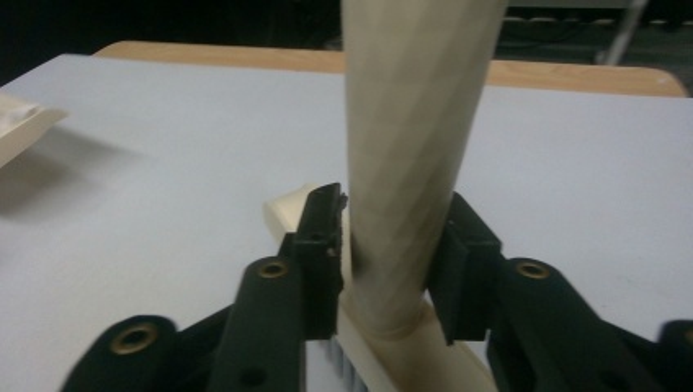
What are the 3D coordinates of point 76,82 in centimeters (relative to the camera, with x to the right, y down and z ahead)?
(-35.2, -15.0, 46.0)

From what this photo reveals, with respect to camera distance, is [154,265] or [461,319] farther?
[154,265]

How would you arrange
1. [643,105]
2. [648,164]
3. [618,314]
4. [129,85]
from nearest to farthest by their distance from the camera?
[618,314] → [648,164] → [643,105] → [129,85]

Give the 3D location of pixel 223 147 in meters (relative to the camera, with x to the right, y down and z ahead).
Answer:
(-0.114, -0.046, 0.331)

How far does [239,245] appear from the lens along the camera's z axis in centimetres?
24.9

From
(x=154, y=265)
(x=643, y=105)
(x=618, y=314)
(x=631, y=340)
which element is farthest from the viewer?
(x=643, y=105)

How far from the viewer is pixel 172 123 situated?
14.56 inches

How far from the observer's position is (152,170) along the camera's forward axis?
318 mm

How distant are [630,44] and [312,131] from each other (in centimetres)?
197.8

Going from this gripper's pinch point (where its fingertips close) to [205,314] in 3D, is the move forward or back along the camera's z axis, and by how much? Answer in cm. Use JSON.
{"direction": "forward", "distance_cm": 10.3}

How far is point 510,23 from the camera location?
6.202ft

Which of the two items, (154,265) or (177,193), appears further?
(177,193)

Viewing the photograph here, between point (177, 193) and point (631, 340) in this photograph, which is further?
point (177, 193)

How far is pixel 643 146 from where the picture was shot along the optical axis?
280mm

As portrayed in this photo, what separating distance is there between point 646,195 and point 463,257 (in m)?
0.251

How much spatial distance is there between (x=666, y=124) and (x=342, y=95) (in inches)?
11.29

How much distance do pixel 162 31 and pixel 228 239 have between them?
1494 mm

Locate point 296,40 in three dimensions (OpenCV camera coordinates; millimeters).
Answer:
(-230, -746, 1680)

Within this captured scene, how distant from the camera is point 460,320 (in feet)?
0.266

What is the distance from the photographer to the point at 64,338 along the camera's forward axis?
21.3 centimetres

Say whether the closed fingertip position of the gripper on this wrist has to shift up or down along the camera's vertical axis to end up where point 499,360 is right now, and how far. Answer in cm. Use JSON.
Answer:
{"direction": "down", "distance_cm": 2.4}

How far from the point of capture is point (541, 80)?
1.284ft

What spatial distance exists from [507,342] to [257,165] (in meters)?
0.270

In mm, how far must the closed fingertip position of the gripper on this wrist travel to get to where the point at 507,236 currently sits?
158

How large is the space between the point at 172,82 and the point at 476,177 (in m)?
0.373

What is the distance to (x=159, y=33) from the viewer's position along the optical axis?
1396 mm

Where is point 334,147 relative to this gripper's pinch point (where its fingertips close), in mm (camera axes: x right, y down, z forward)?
(-19, -52, 204)
